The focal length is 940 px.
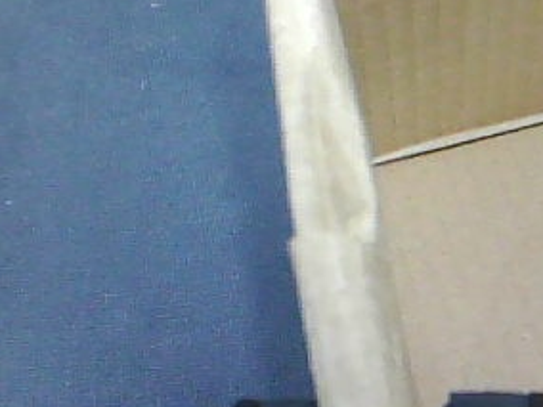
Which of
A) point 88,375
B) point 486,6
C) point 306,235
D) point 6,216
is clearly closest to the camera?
point 306,235

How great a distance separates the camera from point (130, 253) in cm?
51.4

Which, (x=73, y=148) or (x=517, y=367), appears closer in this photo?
(x=517, y=367)

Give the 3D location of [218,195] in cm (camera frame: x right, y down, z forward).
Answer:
(-2.5, -0.4, 46.2)

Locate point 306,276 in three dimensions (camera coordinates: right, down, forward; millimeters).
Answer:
(4, 7, 97)

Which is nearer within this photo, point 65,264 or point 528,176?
point 528,176

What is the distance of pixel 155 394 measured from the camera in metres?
0.463

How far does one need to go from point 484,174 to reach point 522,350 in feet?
0.219

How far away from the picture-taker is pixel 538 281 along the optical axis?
0.299 m

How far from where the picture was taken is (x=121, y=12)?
644 mm

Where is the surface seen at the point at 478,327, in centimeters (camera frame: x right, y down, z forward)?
(6.6, 4.0, 29.6)

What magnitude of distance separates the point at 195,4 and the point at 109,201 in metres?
0.151

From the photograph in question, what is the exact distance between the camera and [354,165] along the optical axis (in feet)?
0.337

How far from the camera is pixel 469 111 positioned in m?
0.323

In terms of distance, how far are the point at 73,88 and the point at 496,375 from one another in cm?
40.2

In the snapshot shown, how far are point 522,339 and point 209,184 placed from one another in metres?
0.225

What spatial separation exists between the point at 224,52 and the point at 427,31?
28.6 centimetres

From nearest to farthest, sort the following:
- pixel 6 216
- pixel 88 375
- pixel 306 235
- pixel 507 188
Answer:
1. pixel 306 235
2. pixel 507 188
3. pixel 88 375
4. pixel 6 216

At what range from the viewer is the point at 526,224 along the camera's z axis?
0.311m

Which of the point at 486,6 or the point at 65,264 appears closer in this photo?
the point at 486,6

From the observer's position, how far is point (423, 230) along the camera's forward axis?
32.1 cm

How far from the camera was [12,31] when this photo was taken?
0.658m

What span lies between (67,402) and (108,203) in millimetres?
116
